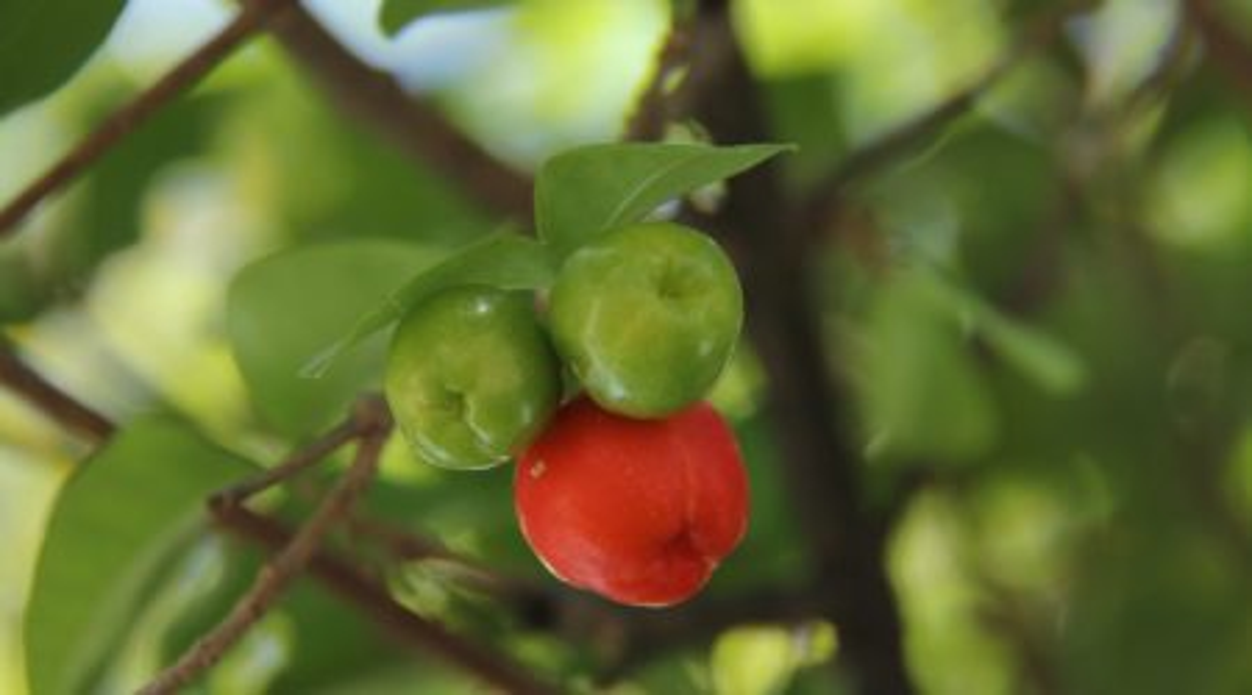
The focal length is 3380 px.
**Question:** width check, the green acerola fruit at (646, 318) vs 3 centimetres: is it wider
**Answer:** No

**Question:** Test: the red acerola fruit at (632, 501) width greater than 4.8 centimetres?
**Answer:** No

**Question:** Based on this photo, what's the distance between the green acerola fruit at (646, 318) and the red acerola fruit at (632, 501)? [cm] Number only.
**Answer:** 1.8

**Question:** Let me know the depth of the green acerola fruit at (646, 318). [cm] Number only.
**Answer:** 30.0

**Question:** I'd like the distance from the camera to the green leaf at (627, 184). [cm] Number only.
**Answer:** 30.4

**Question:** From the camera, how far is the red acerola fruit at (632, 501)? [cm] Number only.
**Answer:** 30.8

